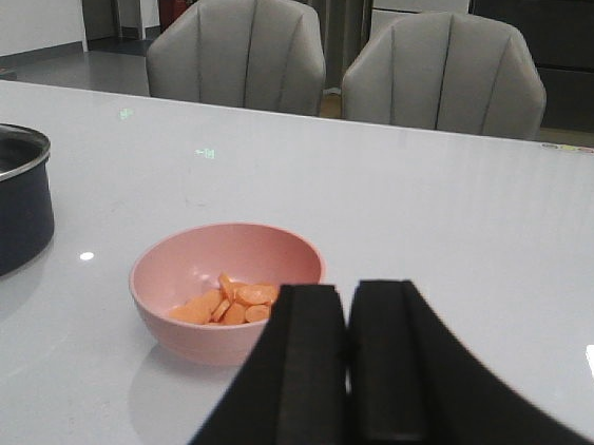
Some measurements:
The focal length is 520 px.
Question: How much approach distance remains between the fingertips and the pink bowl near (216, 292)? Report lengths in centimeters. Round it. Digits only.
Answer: 26

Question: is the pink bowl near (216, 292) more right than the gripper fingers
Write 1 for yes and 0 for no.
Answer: 0

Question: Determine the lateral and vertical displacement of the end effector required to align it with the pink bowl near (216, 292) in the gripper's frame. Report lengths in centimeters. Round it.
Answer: left 10; down 16

